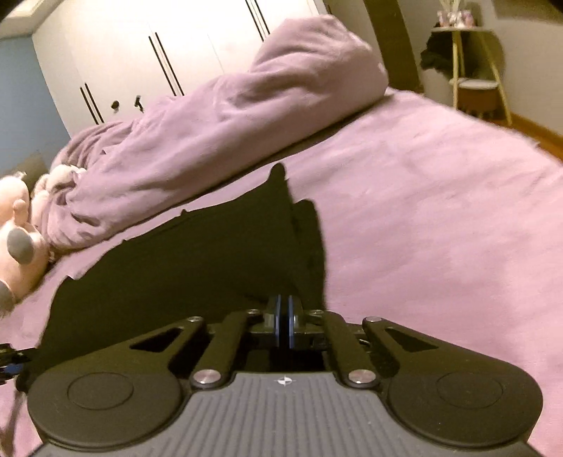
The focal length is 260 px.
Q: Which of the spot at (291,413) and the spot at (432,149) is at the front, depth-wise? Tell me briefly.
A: That would be the spot at (291,413).
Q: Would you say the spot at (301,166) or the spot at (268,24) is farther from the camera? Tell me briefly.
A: It's the spot at (268,24).
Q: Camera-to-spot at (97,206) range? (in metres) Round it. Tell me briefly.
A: The depth is 0.49 metres.
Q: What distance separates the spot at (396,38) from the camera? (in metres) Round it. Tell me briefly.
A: About 2.05 metres from the camera.
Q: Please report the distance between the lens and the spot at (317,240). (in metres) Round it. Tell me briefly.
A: Somewhere near 0.22 metres.
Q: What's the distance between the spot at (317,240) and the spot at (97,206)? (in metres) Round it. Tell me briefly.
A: approx 0.53 metres
